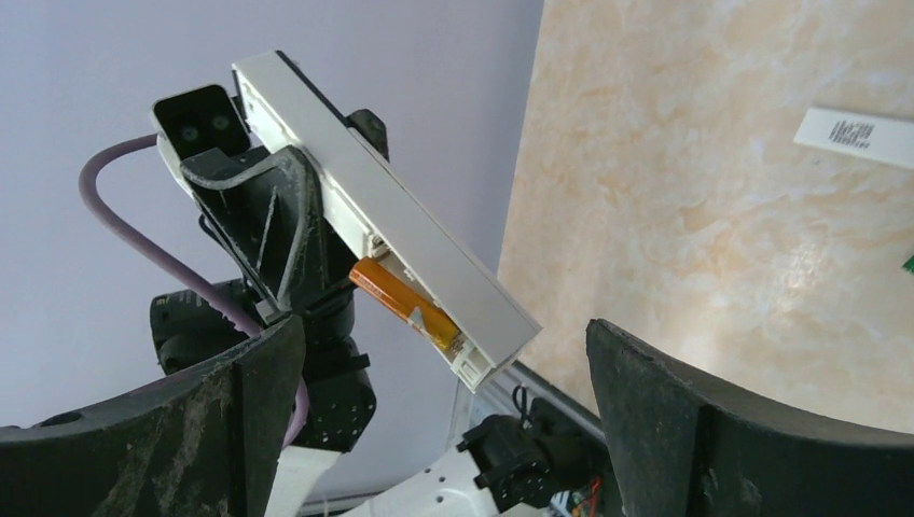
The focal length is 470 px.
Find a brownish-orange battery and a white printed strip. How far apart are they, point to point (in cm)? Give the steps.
Brownish-orange battery: at (414, 309), depth ≈ 15.5 cm
White printed strip: at (868, 137), depth ≈ 32.7 cm
Offset in the image plane ≈ 32.3 cm
Depth offset = 32.7 - 15.5 = 17.2 cm
Total distance = sqrt(offset in the image plane^2 + depth offset^2) = sqrt(32.3^2 + 17.2^2) = 36.6 cm
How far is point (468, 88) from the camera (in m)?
0.721
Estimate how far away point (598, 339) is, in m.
0.136
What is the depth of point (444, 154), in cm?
72.9
